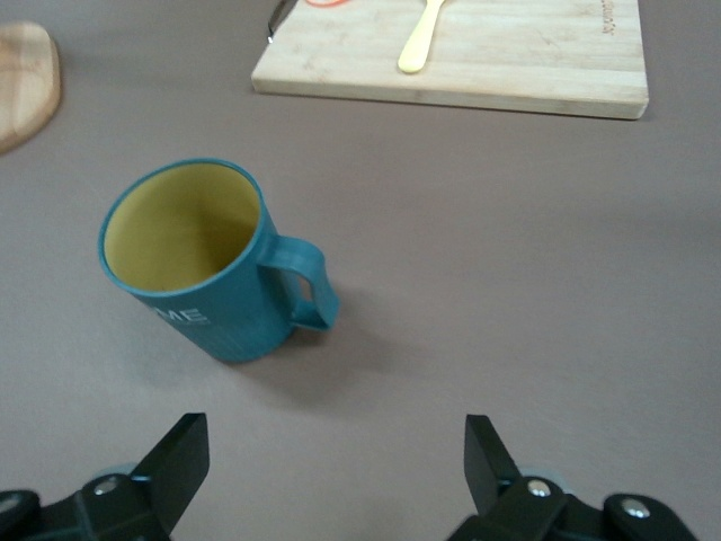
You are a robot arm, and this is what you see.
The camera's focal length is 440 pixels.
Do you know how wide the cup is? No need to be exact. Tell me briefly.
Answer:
Just about 7 cm.
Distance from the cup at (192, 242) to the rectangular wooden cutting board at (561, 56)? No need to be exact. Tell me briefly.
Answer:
Close to 33 cm.
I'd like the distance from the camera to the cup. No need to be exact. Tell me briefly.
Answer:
Maybe 27 cm.
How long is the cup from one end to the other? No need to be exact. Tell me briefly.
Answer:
12 cm.
